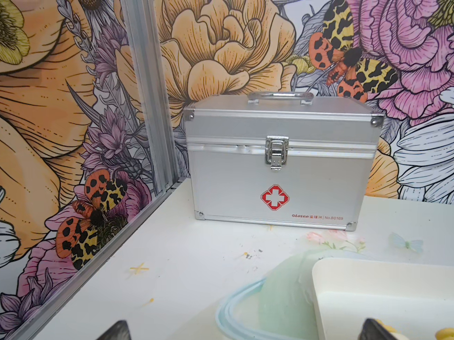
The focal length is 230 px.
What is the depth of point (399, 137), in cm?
42.0
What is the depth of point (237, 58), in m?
0.419
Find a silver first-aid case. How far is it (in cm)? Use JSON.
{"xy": [282, 151], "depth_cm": 30.2}
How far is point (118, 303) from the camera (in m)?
0.251
